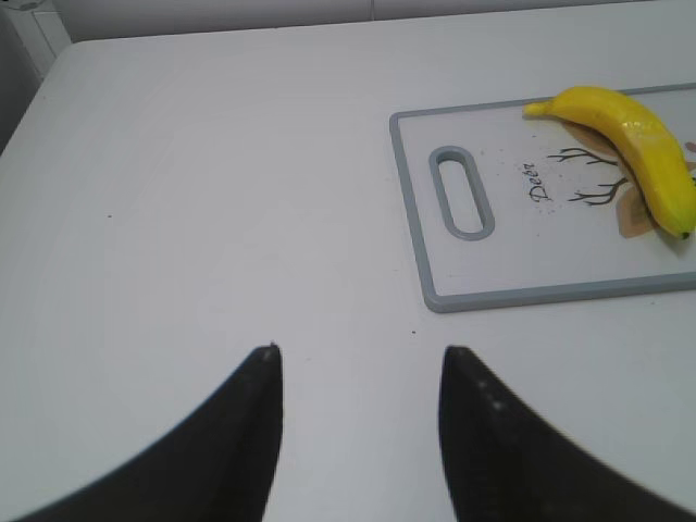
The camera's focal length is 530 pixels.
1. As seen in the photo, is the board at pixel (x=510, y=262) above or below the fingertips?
above
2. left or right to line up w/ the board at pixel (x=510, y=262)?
right
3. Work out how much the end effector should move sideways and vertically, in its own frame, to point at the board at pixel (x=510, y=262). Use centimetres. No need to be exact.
12 to the right, 8 down
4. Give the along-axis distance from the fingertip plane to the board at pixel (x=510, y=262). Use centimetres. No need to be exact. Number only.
28
